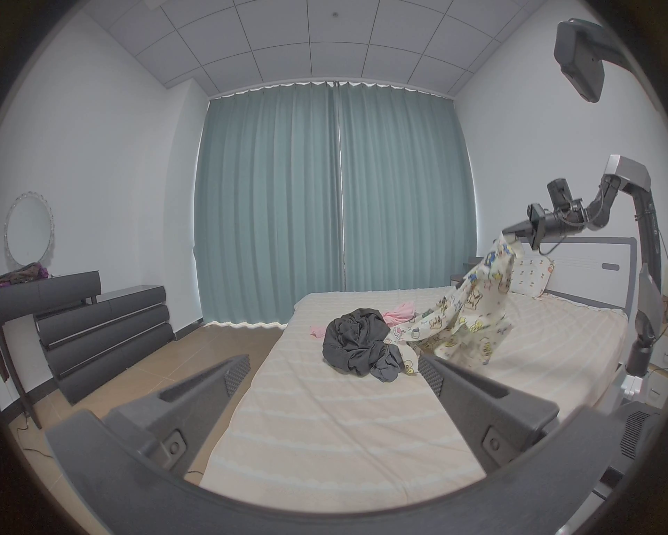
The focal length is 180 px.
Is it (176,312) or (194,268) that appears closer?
(176,312)

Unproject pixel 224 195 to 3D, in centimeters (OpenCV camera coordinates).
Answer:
(-118.2, -78.2, 170.6)

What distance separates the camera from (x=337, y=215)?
1756 millimetres

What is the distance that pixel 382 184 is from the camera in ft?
5.74

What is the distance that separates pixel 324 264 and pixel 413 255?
0.95 m

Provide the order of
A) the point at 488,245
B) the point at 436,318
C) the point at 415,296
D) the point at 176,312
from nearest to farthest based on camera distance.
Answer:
the point at 436,318, the point at 415,296, the point at 176,312, the point at 488,245

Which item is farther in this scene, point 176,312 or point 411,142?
point 411,142

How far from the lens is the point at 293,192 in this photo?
1.73 metres

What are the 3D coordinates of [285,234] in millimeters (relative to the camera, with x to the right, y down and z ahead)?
(-480, -327, 1774)

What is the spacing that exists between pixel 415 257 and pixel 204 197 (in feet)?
8.01

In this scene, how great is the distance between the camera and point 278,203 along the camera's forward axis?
1739 millimetres

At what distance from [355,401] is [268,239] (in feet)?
5.54

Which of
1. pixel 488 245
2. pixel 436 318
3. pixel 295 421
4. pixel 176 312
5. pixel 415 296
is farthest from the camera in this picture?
pixel 488 245

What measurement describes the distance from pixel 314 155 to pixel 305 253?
40.79 inches

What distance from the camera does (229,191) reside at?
170.4 centimetres

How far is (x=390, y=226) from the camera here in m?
1.79

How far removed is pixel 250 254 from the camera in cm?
179.1

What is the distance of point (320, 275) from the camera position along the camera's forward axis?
1807 millimetres

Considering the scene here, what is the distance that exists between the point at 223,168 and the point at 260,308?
1623 mm

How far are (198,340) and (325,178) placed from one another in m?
2.07

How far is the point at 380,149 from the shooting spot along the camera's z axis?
1.71 metres

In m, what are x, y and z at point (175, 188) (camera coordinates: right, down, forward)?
(-1.597, -0.798, 1.371)
